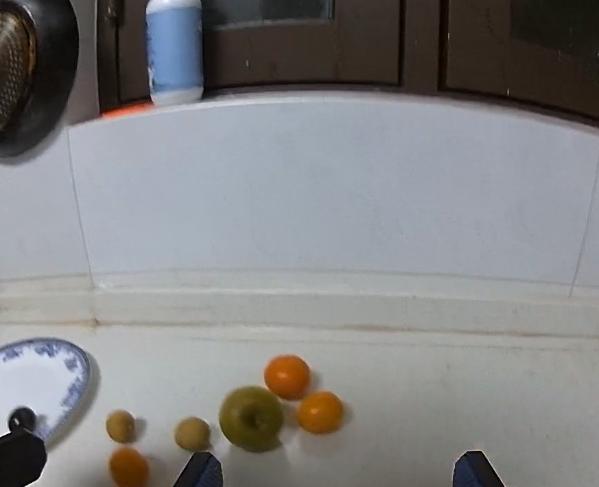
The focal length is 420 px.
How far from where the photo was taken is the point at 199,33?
409mm

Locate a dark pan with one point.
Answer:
[16,70]

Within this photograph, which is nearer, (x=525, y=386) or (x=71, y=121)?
(x=525, y=386)

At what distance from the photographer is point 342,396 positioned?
35.1cm

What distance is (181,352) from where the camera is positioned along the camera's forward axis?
425 mm

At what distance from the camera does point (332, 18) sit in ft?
1.41

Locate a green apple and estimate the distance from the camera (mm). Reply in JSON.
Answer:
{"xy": [252, 418], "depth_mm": 280}

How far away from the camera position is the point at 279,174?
42.6cm

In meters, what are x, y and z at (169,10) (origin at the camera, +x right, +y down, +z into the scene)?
(-0.137, -0.250, 0.380)

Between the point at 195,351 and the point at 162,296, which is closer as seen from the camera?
the point at 195,351

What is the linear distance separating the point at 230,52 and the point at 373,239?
27.1 centimetres

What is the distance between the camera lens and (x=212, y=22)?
1.466ft

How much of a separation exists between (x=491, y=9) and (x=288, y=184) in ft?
1.02

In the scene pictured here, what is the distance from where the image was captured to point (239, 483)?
261 millimetres

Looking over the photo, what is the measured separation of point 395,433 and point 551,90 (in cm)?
42.0

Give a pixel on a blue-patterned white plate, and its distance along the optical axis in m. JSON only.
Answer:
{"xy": [36, 374], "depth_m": 0.383}

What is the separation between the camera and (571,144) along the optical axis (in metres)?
0.37

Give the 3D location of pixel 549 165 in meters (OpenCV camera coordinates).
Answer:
(0.255, -0.095, 0.386)

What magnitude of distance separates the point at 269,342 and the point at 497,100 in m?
0.37

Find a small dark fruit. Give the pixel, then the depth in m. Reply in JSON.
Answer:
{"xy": [22, 418], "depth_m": 0.293}

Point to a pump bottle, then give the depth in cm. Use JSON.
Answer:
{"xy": [174, 35], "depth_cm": 39.3}

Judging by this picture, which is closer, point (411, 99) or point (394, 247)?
point (411, 99)
